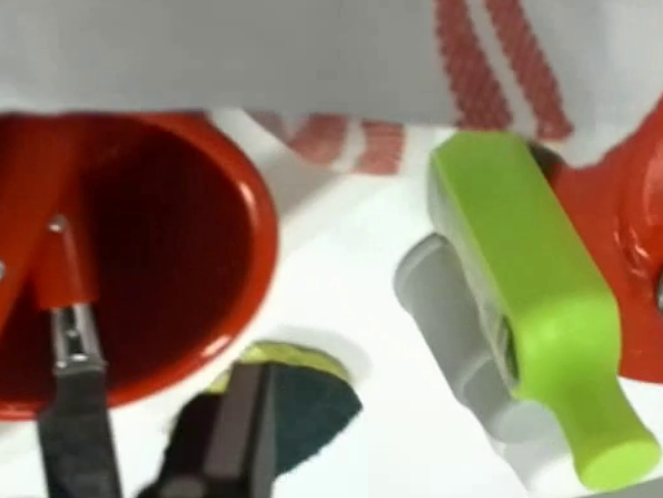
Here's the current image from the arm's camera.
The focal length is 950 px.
Along the viewing direction, how far away is the spot at pixel [259, 211]? Measure in meters. Use a full sentence.
The estimated depth of the spot at pixel [259, 211] from the camera is 0.190 metres.

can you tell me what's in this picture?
a close-up of a white surface with a red bowl-like container, a bright green plastic object, a sponge and a white cloth with red stripes, with dark gripper parts in view.

How far is the sponge at pixel [310, 409] from where the picture was taken? Measure in meters. Use a full sentence.
Measured from the camera, the sponge at pixel [310, 409] is 0.349 metres away.

I need to know if the spot at pixel [542, 263] is closer than 0.1 metres to the camera. (yes/no)
No.

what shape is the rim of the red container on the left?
round

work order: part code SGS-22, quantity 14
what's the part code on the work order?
SGS-22

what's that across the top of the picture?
it's a white cloth with red stripes.

